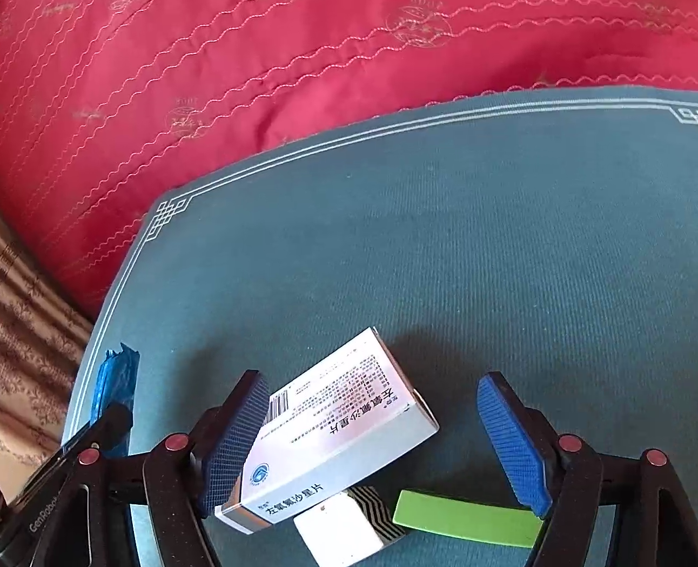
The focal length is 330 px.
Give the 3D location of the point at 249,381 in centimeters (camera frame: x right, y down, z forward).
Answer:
(-3.2, 3.1, 10.1)

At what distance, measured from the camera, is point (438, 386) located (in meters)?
0.142

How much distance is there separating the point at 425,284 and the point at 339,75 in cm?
27.0

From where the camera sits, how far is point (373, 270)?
0.637ft

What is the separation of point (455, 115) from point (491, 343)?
0.207 metres

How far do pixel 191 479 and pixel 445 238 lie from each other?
0.170 meters

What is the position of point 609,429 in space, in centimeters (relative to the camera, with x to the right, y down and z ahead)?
(10.6, 6.1, 9.7)

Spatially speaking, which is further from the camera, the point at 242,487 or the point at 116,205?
the point at 116,205

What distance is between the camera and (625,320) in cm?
11.6

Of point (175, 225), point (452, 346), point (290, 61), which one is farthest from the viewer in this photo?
point (175, 225)

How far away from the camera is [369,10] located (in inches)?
10.21

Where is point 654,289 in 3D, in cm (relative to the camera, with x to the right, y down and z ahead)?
(15.1, 0.3, 11.4)

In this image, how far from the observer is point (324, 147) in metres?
0.301

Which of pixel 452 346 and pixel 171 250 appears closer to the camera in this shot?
pixel 452 346

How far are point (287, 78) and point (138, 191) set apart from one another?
0.300 m

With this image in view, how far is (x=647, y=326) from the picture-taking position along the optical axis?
0.356 ft

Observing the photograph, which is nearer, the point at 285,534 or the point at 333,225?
the point at 285,534

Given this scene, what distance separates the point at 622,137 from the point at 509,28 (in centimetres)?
17.0

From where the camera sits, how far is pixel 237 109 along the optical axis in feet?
1.165

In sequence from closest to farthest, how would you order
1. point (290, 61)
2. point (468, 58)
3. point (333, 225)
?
1. point (333, 225)
2. point (468, 58)
3. point (290, 61)

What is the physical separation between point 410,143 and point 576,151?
5.15 inches

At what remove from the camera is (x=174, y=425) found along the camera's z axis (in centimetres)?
19.1

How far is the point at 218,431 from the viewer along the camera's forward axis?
79 mm
